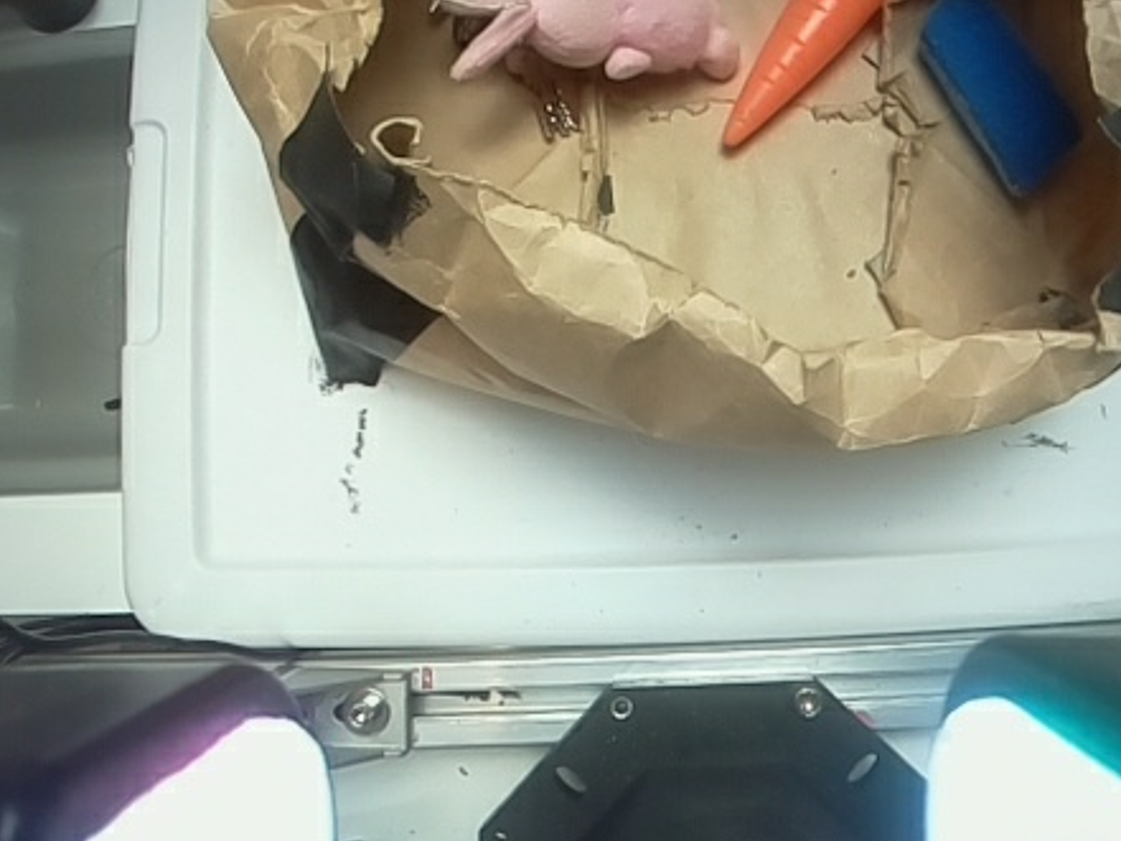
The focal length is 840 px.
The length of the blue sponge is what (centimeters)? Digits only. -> 7.0
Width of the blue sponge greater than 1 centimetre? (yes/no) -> yes
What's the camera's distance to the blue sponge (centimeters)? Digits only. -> 27.8
